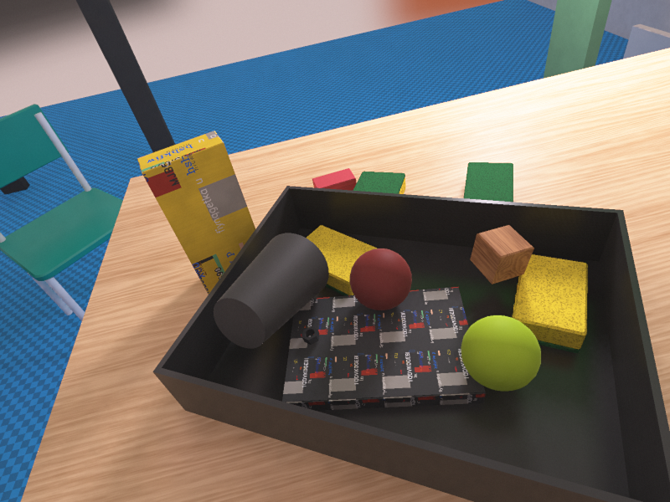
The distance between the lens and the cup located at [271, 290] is 39.3 cm.
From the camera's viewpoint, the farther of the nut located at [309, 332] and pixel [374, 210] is pixel [374, 210].
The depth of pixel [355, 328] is 44.4 cm.
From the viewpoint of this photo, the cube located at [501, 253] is 41.1 cm away.
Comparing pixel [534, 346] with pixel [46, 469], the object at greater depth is pixel [46, 469].
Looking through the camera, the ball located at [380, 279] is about 41.3 cm away.
